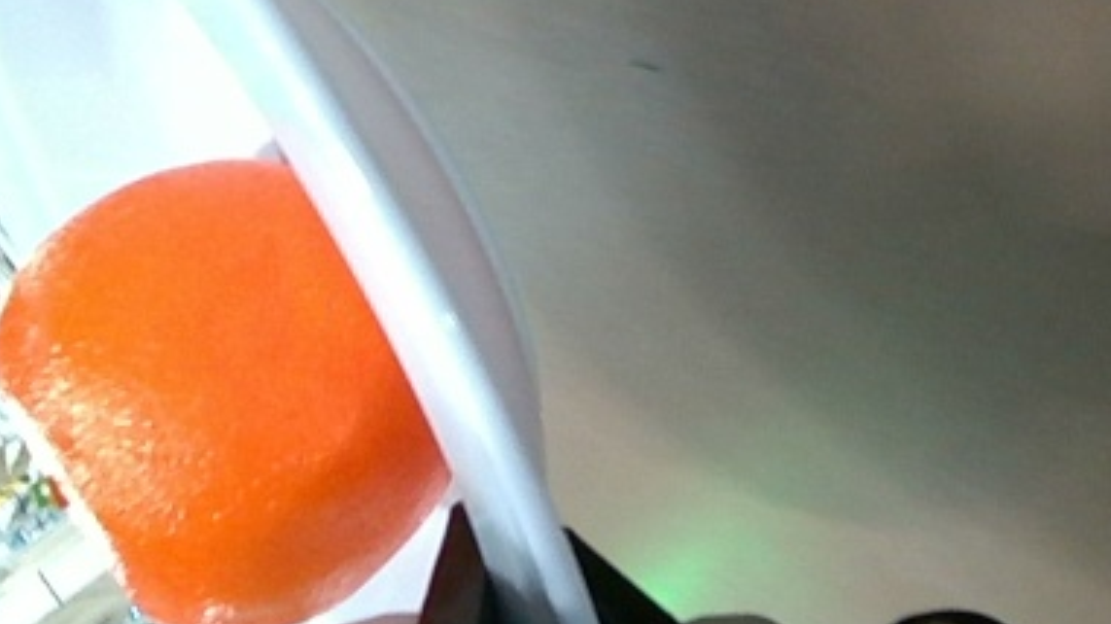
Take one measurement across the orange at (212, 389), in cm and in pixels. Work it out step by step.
True size ≈ 6.3 cm
Edge pixels: (99, 201), (339, 601)
Size in pixels = √((339 - 99)² + (601 - 201)²) = 466 px
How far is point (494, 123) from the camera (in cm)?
31.8
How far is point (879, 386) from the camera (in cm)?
24.2
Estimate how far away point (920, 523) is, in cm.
25.9
